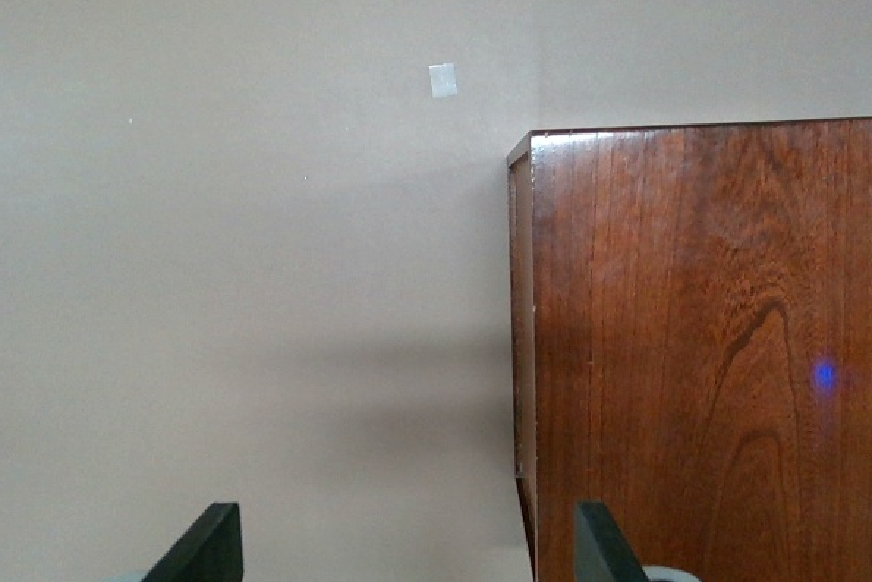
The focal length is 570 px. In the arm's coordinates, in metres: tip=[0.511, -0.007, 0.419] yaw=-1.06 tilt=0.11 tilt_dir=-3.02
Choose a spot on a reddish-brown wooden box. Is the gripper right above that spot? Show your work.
Reddish-brown wooden box: at (711, 346)
Spot straight below the gripper: (451, 282)
Offset right in the picture ≈ 0.177 m
Offset up in the picture ≈ -0.012 m
Picture right, in the arm's axes = (cos(yaw), sin(yaw)) = (cos(-1.06), sin(-1.06)) = (0.489, -0.872)
Picture up, in the arm's axes = (-sin(yaw), cos(yaw)) = (0.872, 0.489)
Move = offset right * picture right + offset up * picture up = 0.177 * (0.489, -0.872) + (-0.012) * (0.872, 0.489) = (0.076, -0.160) m
New position = tip + move = (0.511, -0.007) + (0.076, -0.160) = (0.587, -0.167) m
Length of the move = sqrt(0.076^2 + (-0.160)^2) = 0.177 m
Lined up (within 0.02 m)? 0.177 >= 0.02, so no
